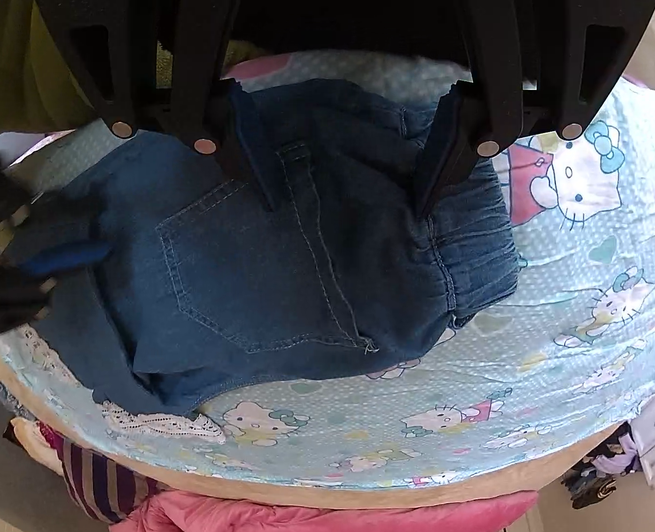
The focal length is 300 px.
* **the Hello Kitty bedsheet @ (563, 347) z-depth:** 0.220 m
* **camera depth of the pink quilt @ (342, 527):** 0.646 m
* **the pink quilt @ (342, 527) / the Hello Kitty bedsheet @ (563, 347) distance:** 0.847 m
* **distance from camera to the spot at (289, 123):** 0.111 m
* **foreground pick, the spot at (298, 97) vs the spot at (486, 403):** the spot at (298, 97)
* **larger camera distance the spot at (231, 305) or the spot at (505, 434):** the spot at (505, 434)
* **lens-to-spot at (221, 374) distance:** 0.206 m
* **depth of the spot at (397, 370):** 0.239 m
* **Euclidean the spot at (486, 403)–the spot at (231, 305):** 0.288 m
